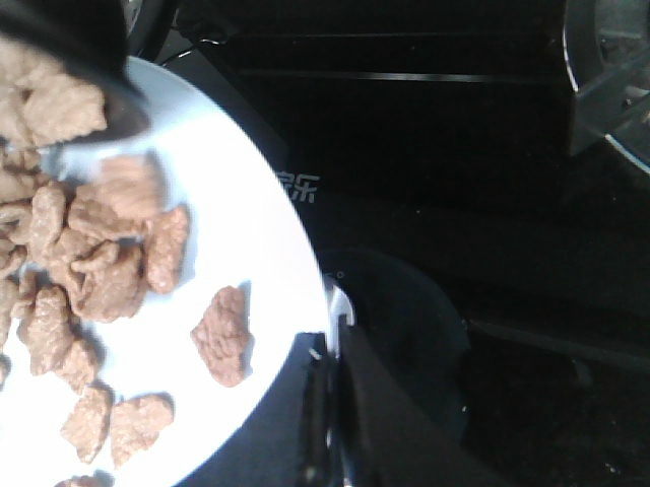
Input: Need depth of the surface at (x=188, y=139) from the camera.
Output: 0.129 m
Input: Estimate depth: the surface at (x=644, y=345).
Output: 0.189 m
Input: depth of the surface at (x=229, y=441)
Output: 0.072 m
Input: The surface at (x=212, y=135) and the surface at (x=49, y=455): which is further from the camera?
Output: the surface at (x=49, y=455)
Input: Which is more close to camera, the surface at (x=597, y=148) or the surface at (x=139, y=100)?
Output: the surface at (x=139, y=100)
